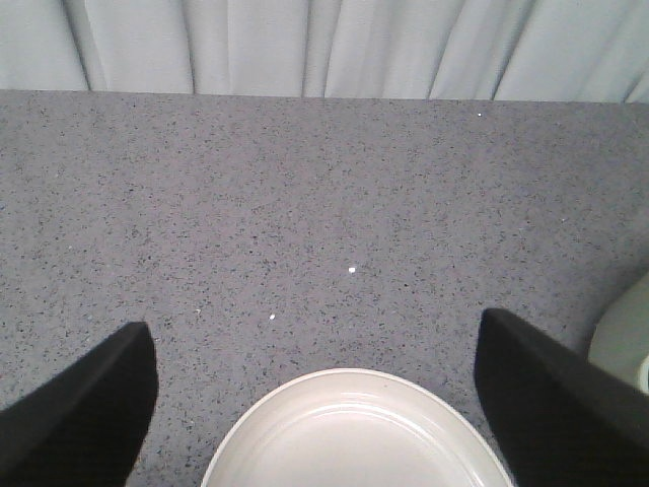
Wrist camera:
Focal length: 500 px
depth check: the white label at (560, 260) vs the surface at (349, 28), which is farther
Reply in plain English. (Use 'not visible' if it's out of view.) not visible
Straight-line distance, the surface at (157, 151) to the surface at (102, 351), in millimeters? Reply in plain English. About 460 millimetres apart.
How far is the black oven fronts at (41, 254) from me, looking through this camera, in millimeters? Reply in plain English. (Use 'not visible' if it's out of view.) not visible
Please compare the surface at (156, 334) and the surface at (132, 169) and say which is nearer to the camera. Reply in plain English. The surface at (156, 334) sits closer.
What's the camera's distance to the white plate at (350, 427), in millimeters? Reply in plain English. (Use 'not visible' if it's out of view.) Roughly 347 millimetres from the viewpoint.
